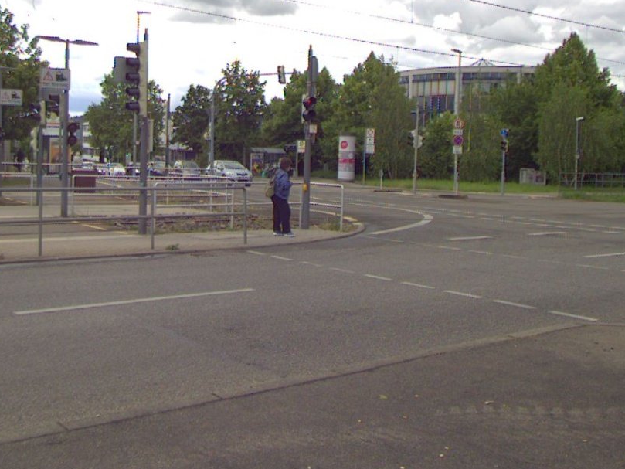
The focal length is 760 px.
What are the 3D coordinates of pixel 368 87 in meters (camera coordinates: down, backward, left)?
(-13.59, -74.07, -5.15)

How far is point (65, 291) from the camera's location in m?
8.15

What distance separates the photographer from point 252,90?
74259mm

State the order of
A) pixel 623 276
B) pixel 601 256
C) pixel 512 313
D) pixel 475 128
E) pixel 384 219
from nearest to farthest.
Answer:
pixel 512 313, pixel 623 276, pixel 601 256, pixel 384 219, pixel 475 128

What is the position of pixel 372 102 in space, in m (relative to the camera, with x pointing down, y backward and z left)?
(-10.51, -63.70, -4.78)

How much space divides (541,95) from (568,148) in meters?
10.9

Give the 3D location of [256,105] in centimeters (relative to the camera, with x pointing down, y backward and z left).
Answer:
(-1244, -7579, 564)

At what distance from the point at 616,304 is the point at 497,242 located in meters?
6.00

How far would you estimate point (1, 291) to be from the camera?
789 centimetres

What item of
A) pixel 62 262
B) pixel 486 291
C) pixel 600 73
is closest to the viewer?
pixel 486 291

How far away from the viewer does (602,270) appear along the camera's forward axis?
11.7 m

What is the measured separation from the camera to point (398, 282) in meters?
9.64

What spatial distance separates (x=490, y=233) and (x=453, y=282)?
24.0ft

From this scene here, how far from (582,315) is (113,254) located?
252 inches

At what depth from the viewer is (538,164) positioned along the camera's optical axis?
58790 mm

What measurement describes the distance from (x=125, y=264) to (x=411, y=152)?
54134 mm

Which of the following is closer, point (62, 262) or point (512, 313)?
point (512, 313)

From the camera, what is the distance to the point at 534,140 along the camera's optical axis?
59.0 meters

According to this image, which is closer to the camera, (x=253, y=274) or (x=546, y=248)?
(x=253, y=274)

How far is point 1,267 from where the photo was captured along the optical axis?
931cm

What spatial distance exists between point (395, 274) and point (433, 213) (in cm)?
1249

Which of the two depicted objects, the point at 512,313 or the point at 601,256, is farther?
the point at 601,256

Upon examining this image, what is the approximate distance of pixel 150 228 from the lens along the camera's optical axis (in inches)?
590
